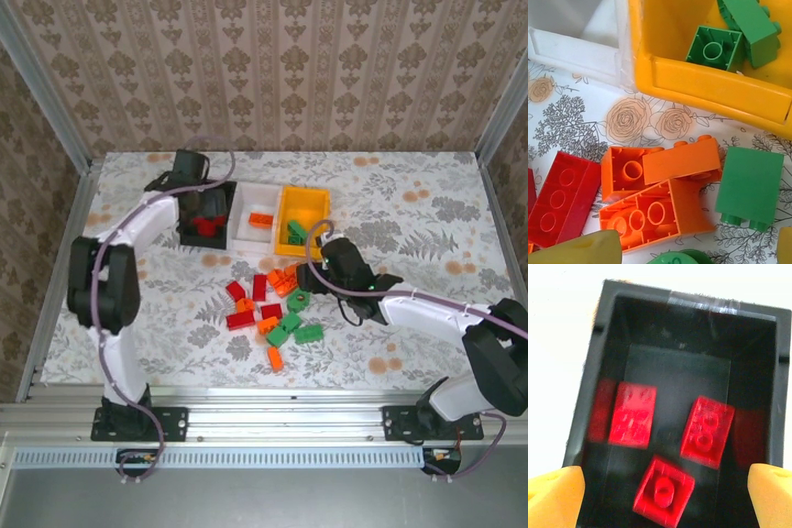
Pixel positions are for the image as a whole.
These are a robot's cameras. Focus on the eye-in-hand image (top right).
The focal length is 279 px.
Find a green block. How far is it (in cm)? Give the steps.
Location: (751, 186)
Endpoints: (743, 220), (756, 150)
Size in the image = √((756 − 743)² + (220 − 150)²) = 71 px
Real size ≈ 3.9 cm
Depth = focal length × real size ÷ size in the image = 279 × 3.9 ÷ 71 = 15.3 cm
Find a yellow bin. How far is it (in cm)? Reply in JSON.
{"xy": [701, 93], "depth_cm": 17.3}
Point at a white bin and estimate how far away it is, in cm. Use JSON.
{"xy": [559, 44], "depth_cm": 21.6}
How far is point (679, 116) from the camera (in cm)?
21.4
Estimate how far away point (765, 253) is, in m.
0.166
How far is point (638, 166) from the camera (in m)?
0.190
